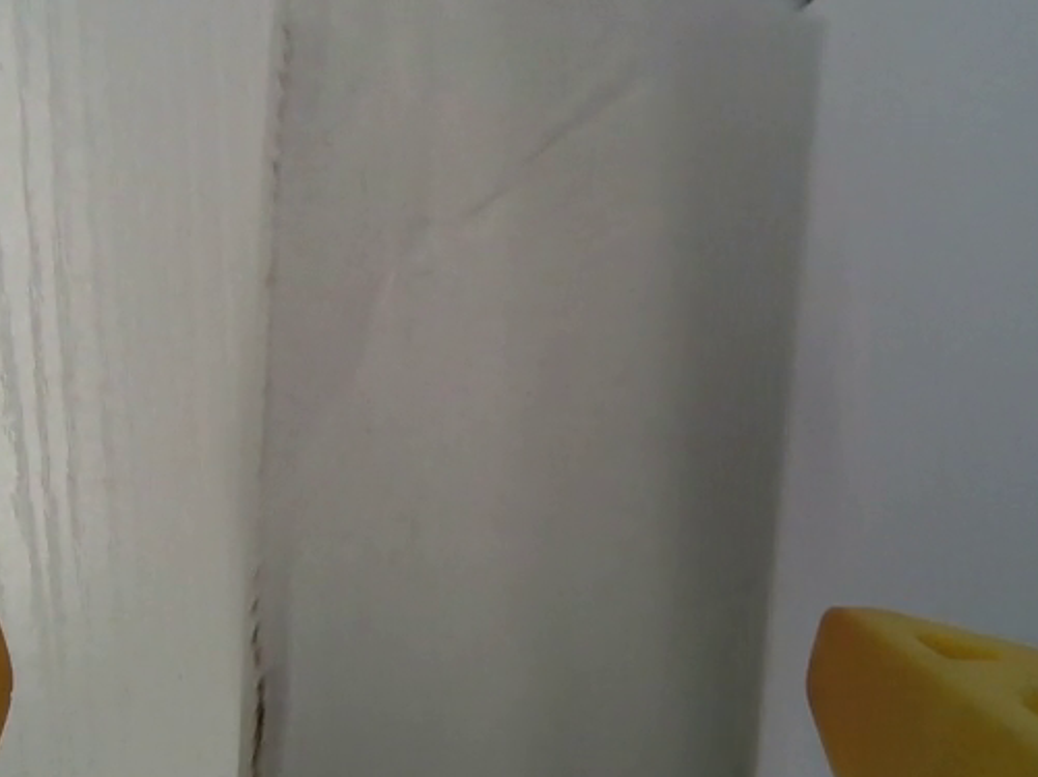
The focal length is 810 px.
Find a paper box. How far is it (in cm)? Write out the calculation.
Pixel: (531, 398)
Endpoints: (268, 362), (787, 391)
Apparent size = √((787 − 268)² + (391 − 362)²) = 520 px
True size ≈ 11.0 cm
Depth = focal length × true size ÷ apparent size = 810 × 11.0 ÷ 520 = 17.1 cm
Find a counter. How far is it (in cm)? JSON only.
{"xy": [13, 255], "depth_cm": 15.8}
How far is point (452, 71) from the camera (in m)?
0.16
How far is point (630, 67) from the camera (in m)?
0.16
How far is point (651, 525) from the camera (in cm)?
17.0
